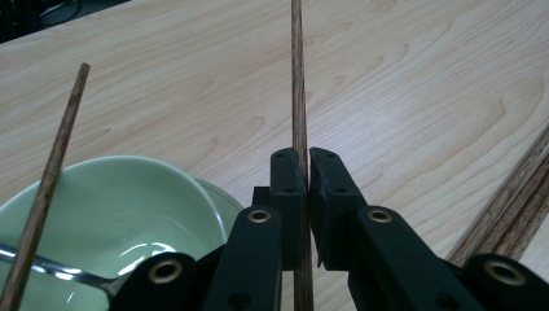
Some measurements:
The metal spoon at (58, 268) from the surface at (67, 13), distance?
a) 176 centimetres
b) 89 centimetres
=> a
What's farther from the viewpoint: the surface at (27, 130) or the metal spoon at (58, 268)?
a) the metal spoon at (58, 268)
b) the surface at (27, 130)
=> b
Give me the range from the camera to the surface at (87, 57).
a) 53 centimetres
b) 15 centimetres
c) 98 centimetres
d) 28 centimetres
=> d
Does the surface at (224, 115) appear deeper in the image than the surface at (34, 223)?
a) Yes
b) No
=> a
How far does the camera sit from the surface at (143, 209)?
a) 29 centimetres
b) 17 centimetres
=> b
